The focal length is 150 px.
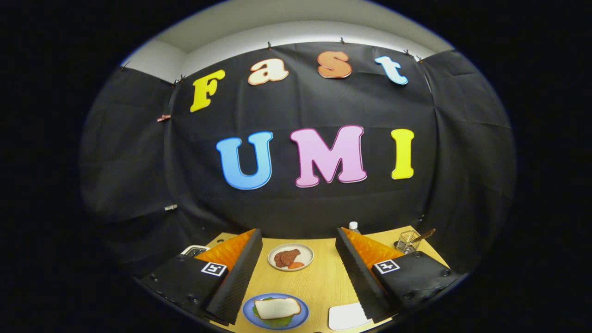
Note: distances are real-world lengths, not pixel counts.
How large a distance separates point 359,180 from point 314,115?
40.9cm

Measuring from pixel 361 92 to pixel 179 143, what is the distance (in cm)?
117.3

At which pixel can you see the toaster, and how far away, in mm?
(194, 250), 387 mm

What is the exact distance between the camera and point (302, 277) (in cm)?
43.6

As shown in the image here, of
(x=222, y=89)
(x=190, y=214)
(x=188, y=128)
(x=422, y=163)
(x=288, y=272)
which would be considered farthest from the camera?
(x=190, y=214)

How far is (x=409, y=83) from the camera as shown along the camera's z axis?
56.1 cm

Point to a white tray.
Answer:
(345, 317)

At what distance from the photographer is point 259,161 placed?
2.388ft

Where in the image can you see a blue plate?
(250, 314)

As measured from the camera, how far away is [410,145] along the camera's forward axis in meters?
0.626

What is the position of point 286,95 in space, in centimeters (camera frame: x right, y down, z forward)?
(-6.6, -43.7, 66.2)

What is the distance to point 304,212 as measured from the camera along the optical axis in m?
0.743

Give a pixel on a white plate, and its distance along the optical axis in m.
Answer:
(303,249), 0.611 m

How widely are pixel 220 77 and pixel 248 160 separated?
2.227 feet

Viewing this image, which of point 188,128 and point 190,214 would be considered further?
point 190,214

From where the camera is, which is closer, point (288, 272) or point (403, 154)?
point (288, 272)

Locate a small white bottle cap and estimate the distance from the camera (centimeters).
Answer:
[353,226], 47.3 centimeters

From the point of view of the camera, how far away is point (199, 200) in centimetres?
82.8

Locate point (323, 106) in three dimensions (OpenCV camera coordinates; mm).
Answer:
(112, -359, 651)

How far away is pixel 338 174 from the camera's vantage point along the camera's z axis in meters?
0.692

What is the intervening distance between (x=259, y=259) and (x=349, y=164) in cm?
64.9

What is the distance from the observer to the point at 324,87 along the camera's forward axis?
0.634 metres

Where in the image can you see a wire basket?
[408, 241]
